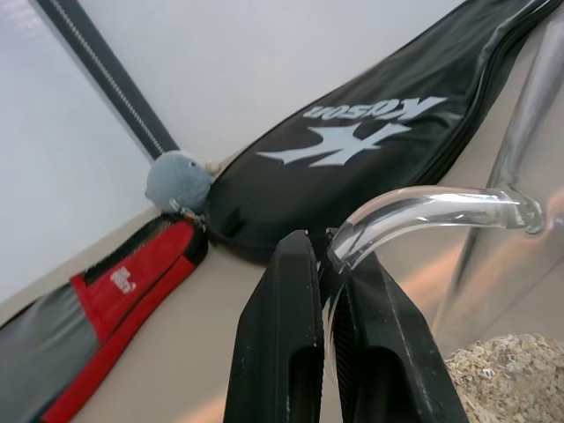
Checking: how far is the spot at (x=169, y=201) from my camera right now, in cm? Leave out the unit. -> 35.5
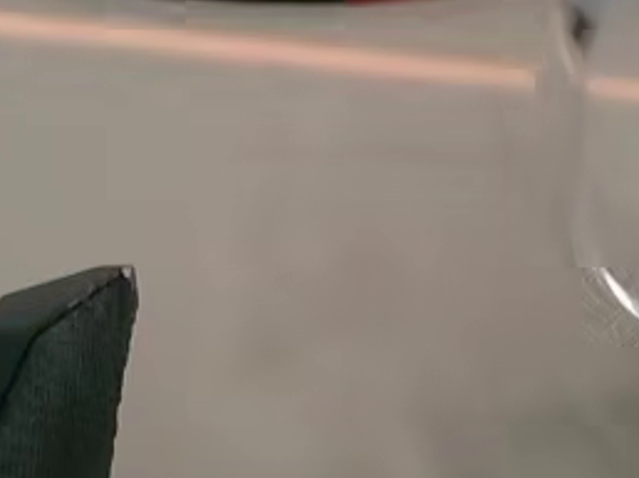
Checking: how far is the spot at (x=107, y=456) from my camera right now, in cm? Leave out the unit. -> 9.4
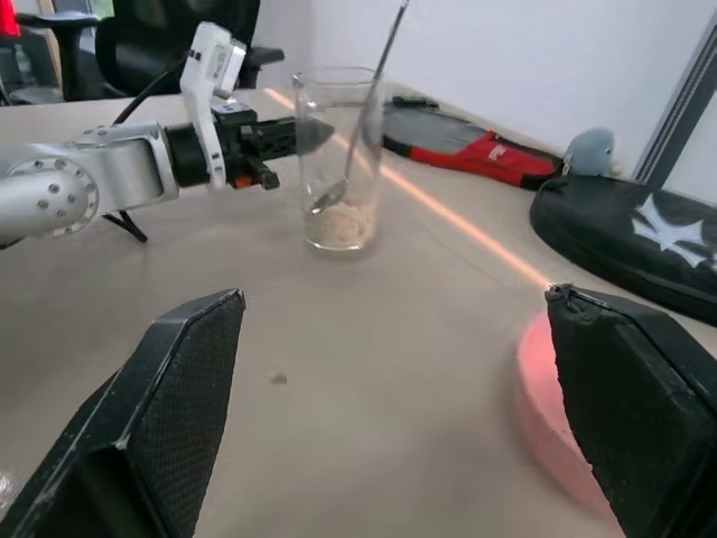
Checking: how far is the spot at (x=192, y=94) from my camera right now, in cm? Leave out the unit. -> 31.2
